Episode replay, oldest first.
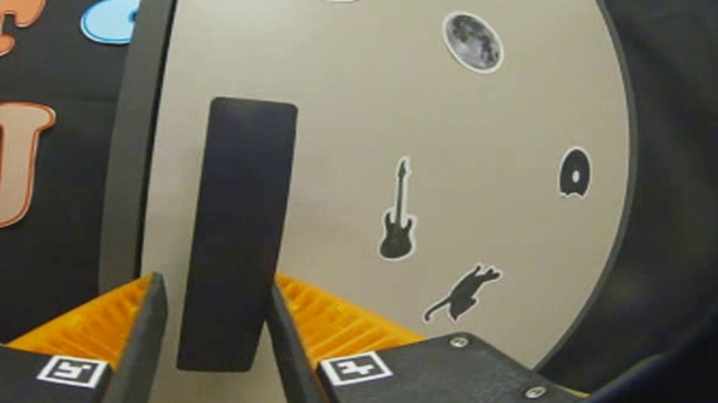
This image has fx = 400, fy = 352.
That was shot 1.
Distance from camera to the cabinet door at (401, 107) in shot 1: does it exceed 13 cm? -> Yes.
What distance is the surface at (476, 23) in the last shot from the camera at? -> 21.9 cm.
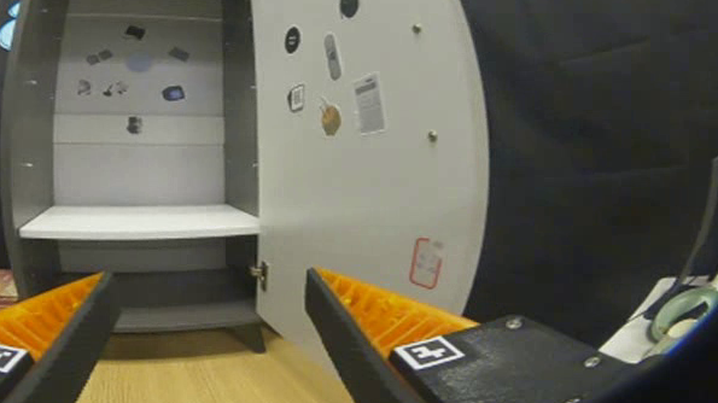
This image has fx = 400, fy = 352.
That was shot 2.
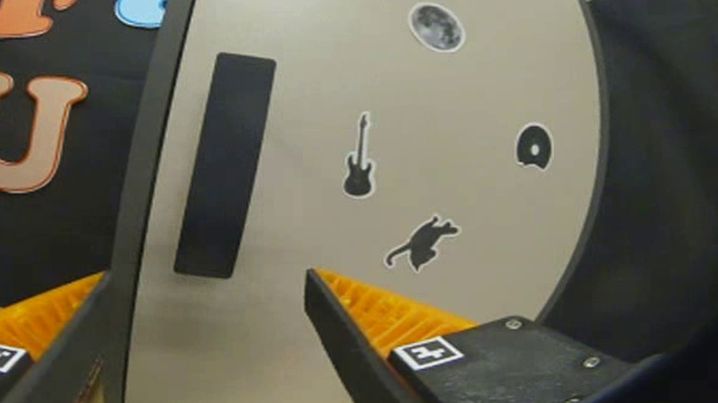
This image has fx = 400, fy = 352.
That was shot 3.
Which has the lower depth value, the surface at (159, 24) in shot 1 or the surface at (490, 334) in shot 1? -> The surface at (159, 24) in shot 1.
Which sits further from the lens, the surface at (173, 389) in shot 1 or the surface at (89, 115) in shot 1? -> The surface at (89, 115) in shot 1.
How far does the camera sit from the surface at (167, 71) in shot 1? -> 15.0 cm.
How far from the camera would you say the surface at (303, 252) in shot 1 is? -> 17.6 cm.
